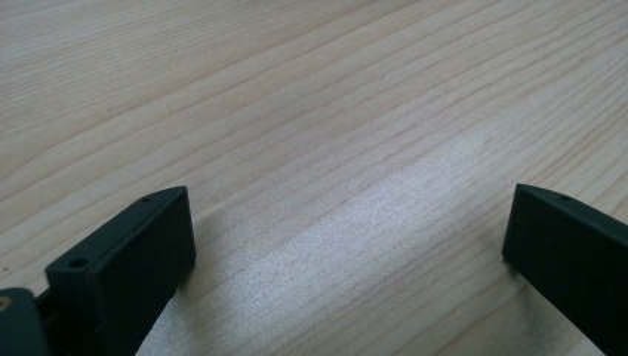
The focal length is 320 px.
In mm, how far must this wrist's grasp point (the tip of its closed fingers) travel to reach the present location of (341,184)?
31

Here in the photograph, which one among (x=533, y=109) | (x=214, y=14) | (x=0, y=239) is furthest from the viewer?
(x=214, y=14)

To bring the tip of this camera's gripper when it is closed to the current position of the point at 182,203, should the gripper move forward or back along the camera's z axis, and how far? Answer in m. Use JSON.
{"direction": "back", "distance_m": 0.023}

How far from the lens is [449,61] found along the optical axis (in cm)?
17.4

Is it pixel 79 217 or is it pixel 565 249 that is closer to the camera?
pixel 565 249

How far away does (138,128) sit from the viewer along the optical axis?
0.520 feet

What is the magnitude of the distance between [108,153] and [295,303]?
113 millimetres

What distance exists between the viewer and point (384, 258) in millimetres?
130

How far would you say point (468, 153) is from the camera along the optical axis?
0.491 ft

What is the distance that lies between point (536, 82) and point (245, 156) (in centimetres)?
15.5

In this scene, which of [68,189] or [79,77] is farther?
[79,77]

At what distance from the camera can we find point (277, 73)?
172 mm

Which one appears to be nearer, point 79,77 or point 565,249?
point 565,249

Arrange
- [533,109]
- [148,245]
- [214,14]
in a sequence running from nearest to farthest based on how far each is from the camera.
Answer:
[148,245], [533,109], [214,14]

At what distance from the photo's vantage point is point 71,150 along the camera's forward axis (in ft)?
0.50

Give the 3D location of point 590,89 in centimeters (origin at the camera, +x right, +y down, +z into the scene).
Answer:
(14.2, -4.6, 16.4)

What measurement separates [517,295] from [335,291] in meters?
0.07

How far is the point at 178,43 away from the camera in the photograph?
18.4 cm

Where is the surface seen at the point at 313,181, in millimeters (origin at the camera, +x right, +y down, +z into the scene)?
(0, 1, 145)

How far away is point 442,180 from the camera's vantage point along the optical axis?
144mm

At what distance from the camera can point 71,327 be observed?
0.06 meters

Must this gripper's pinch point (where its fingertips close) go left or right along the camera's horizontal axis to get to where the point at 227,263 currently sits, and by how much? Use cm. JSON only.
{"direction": "left", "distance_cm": 4.5}

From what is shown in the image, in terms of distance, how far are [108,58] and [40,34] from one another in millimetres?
51

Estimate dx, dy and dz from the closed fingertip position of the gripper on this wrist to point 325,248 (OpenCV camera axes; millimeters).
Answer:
(-5, 21, 18)

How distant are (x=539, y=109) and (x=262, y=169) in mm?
140

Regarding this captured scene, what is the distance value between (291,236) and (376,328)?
4.8 centimetres

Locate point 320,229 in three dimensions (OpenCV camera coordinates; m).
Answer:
(0.003, 0.021, 0.135)
